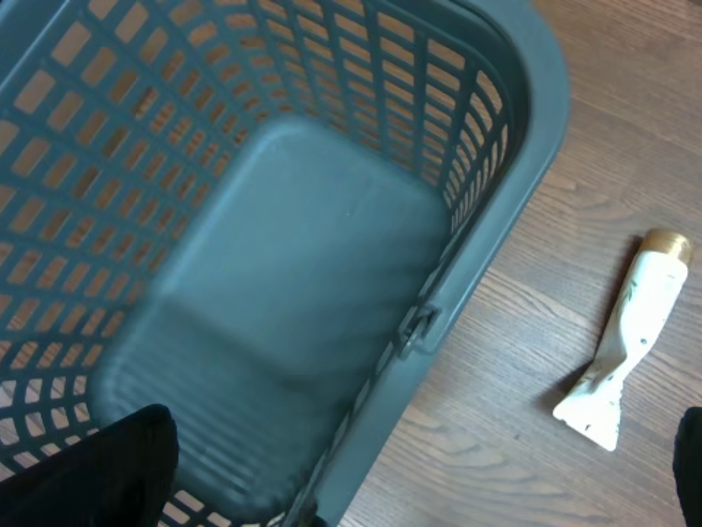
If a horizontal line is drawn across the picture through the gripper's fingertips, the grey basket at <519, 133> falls above it.
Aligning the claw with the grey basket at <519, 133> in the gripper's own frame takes 0.047 m right and 0.030 m up.
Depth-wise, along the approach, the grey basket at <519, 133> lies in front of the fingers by 0.156 m.
